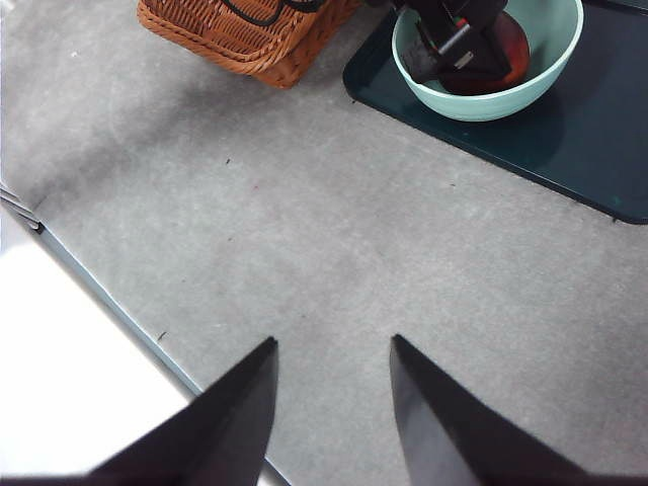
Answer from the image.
The distance from the gripper fingertips to the bowl at column 486, row 101 is what?
Options: 31.8 cm | 66.6 cm | 46.0 cm | 22.0 cm
Answer: 22.0 cm
